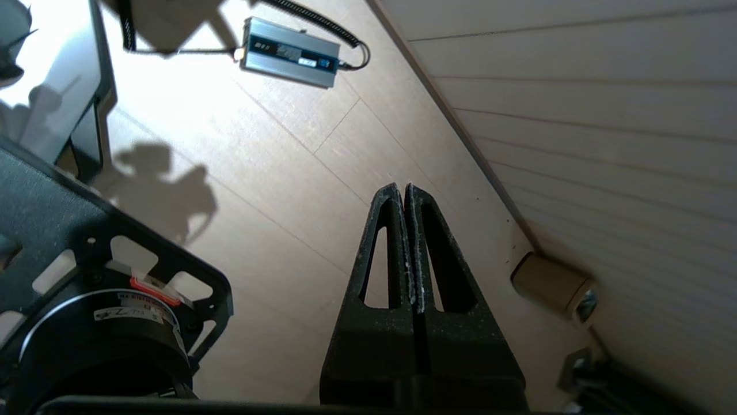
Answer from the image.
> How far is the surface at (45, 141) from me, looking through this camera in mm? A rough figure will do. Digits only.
495
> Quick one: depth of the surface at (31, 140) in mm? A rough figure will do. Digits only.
492
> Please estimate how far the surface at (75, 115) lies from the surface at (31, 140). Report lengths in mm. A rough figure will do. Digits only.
63
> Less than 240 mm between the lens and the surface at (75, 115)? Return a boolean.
False
